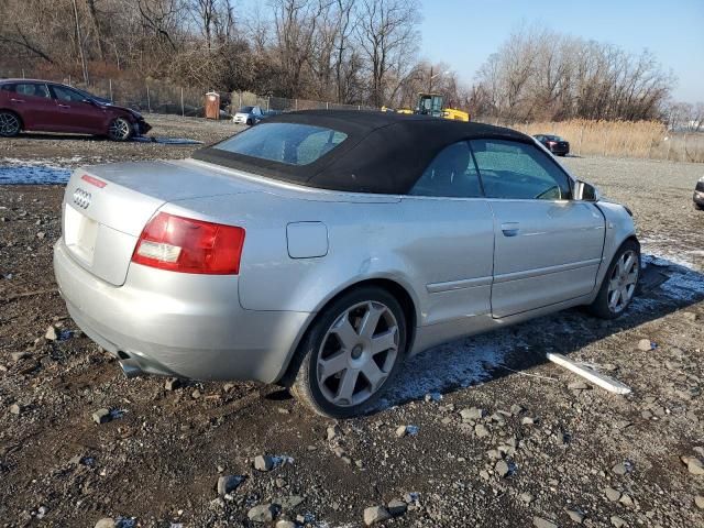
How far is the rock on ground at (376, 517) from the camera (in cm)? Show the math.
Endpoints: (363, 521), (388, 511)
True size ≈ 10.9 cm
Size in pixels = sqrt((388 - 363)^2 + (521 - 511)^2) = 27 px
Focal length ≈ 560 px
Distance = focal length * true size / size in pixels = 560 * 10.9 / 27 = 226.1 cm
